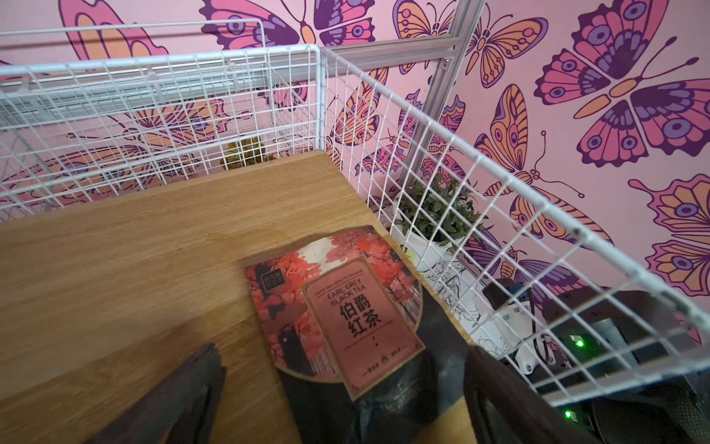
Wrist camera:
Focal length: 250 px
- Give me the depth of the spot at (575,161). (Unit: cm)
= 41.4
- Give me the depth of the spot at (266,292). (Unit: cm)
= 11.7
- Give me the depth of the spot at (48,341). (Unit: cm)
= 9.9
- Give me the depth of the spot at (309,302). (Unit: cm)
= 11.8
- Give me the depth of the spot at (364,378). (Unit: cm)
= 9.9
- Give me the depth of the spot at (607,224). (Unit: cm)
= 40.7
